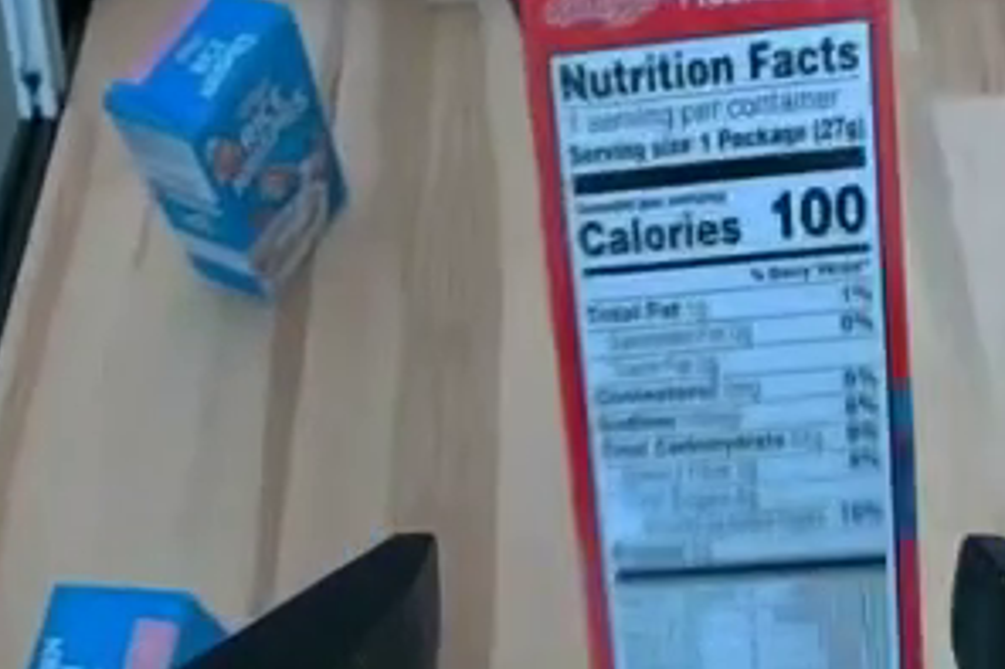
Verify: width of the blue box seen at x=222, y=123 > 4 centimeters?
Yes.

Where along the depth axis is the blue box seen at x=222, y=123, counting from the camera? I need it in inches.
About 16.8 inches.

